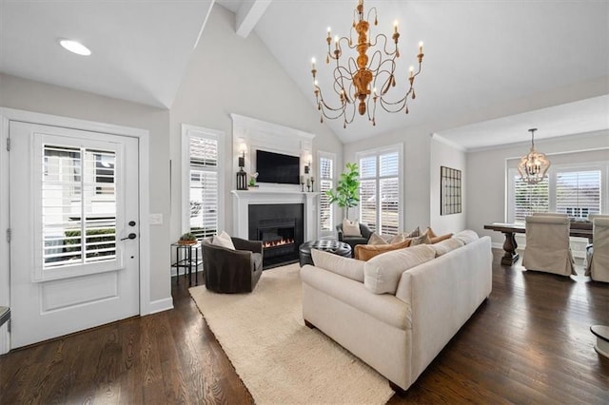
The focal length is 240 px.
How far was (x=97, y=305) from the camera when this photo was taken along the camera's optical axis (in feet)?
8.14

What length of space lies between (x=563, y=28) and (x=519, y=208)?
4.68 meters

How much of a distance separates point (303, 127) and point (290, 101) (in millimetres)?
696

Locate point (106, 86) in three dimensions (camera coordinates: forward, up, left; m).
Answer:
(2.30, 1.13, 1.94)

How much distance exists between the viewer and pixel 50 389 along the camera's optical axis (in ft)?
5.53

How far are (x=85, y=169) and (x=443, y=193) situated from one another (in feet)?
21.5

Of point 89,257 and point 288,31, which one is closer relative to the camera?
point 89,257

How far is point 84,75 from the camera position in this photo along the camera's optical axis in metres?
2.09

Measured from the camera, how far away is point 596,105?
145 inches

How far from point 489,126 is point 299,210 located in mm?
4408

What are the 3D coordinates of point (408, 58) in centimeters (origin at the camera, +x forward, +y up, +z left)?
(418, 256, -185)

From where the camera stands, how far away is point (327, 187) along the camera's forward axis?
662 centimetres

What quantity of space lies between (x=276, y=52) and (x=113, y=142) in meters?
4.24

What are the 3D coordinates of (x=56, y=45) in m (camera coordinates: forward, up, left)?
(1.68, 1.13, 1.77)

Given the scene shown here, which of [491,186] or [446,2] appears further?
[491,186]

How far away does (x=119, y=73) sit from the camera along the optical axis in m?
2.08

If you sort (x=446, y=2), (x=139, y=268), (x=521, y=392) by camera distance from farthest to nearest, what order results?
(x=446, y=2)
(x=139, y=268)
(x=521, y=392)

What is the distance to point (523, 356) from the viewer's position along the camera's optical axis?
1986mm

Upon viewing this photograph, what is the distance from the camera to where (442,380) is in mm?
1745

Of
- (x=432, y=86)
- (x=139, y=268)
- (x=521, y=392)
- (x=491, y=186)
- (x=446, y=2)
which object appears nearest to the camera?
(x=521, y=392)

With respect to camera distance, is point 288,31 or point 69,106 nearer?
point 69,106

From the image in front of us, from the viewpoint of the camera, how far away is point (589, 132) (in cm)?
507

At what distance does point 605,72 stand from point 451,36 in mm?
2093
